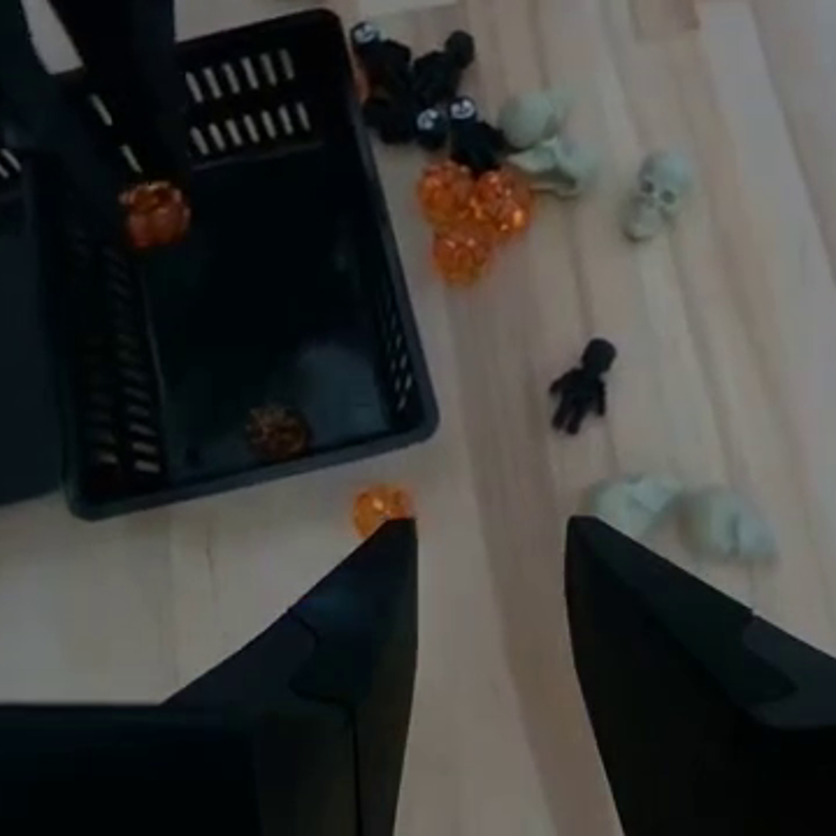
Q: If the photo were mistakenly rotated 180 degrees and then flipped left-to-right, which side of centre would the black spider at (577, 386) be on, left or right? Return JSON.
A: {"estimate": "right"}
Q: Facing the same way as the lens, would the black spider be off to your left or right? Return JSON.
A: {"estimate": "right"}
